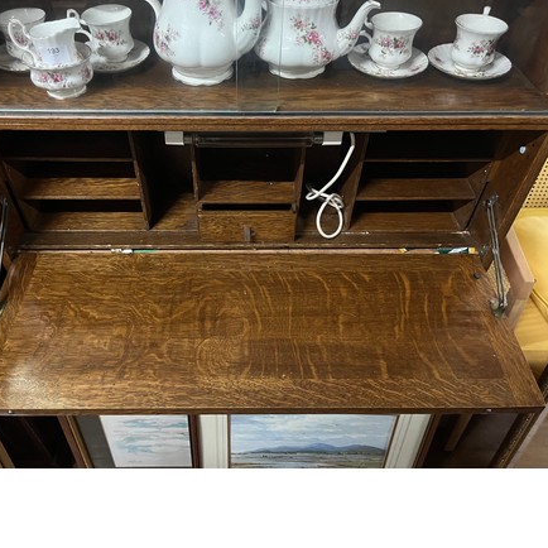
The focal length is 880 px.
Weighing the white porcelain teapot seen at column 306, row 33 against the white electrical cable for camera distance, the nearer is the white porcelain teapot.
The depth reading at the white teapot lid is 1.4 metres.
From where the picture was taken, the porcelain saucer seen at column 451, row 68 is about 1.5 metres away.
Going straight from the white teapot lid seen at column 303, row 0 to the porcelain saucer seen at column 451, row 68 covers 0.3 metres.
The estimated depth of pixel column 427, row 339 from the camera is 1.5 metres.
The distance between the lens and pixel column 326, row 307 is 1.6 metres.
